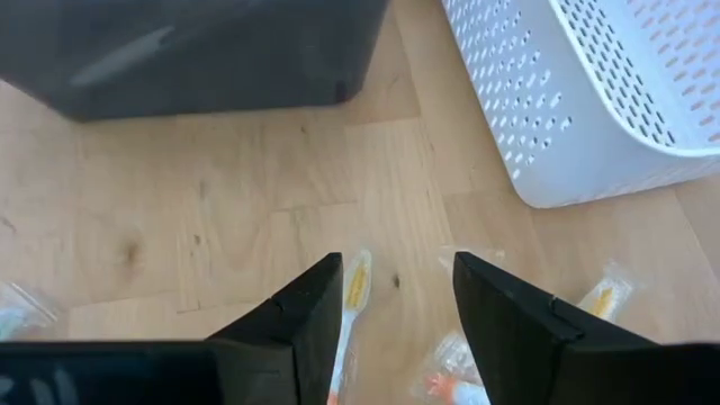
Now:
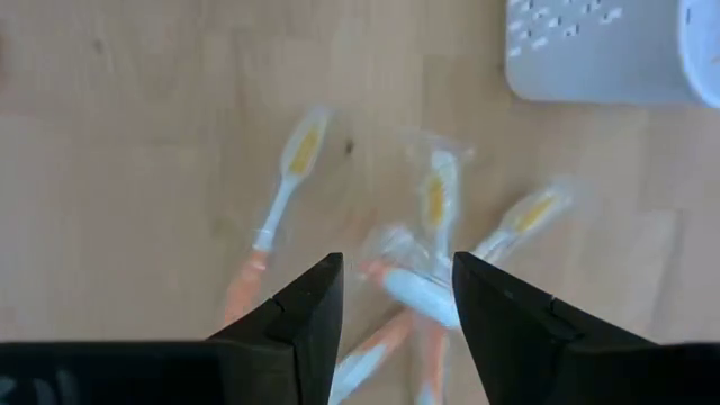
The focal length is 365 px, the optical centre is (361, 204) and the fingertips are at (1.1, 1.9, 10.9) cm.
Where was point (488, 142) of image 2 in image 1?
[521, 249]
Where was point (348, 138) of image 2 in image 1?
[394, 275]
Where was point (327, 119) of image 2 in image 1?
[372, 255]
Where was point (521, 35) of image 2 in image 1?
[515, 159]
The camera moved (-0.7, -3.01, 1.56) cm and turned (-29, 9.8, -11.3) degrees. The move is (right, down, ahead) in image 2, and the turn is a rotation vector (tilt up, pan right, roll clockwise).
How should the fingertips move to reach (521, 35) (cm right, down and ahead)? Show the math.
In image 1: (515, 159)
Lens distortion: small
Corrected for the turn = (515, 159) rotated by (29, -9.8, 11.3) degrees = (493, -17)
Parallax in y = -17 - 35 = -52 px
Pixels from centre = -17 - 204 = -221 px
Depth = (focal length · move down - pixels from centre · move ahead) / parallax = (365 · (-3.01) - (-221) · 1.56) / (-52) = (-1098.65 - (-344.76)) / (-52) = -753.89 / (-52) = 14.5 cm
Right of the camera = (x - centre x) · depth / focal length = (521 - 361) · 14.5 / 365 = 6.4 cm
Down from the camera = (y - centre y) · depth / focal length = (35 - 204) · 14.5 / 365 = -6.7 cm
From the fingertips = (right, down, depth) - fingertips = (6.4, -6.7, 14.5) - (1.1, 1.9, 10.9) = (5.3, -8.6, 3.6) cm
Between the fingers? no
